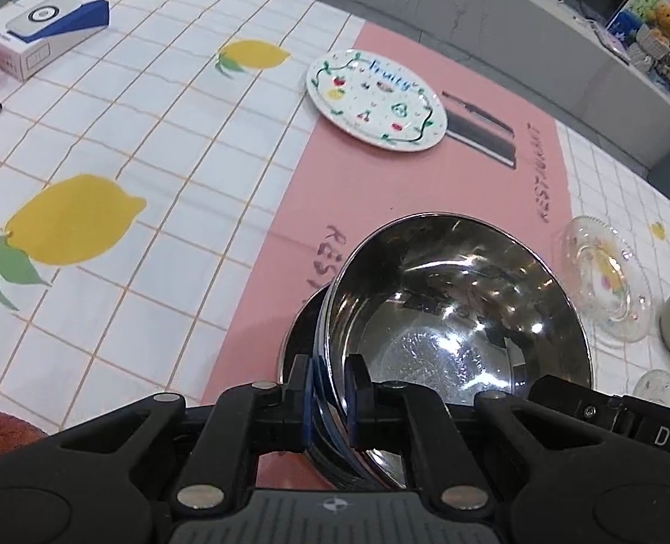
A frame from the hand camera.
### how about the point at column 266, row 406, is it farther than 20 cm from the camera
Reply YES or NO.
NO.

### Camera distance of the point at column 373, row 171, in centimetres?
~37.7 cm.

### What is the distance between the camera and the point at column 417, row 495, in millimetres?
~62 mm.

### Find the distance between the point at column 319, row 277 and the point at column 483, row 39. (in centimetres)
~137.4 cm.

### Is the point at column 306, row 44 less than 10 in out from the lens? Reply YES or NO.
NO.

